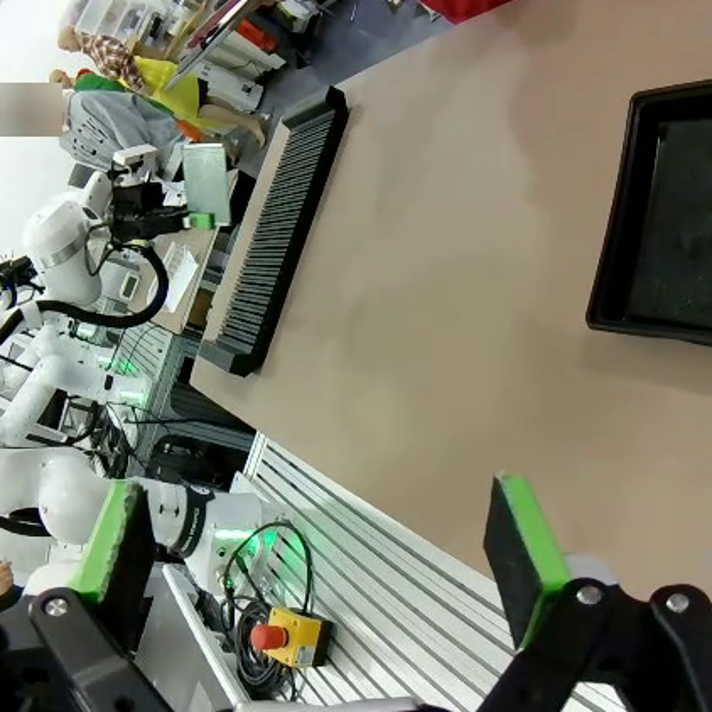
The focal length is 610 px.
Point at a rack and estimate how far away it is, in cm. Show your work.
Pixel: (282, 225)
Endpoints: (227, 369), (327, 90)
Apparent span = √((327 - 227)² + (369 - 90)²) = 296 px
True span ≈ 47.2 cm
Depth = focal length × true span / apparent span = 610 × 47.2 / 296 = 97.3 cm
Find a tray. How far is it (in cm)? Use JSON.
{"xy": [694, 213], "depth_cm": 34.8}
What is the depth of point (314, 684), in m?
0.78
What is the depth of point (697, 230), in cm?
34.2
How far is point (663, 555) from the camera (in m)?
0.31
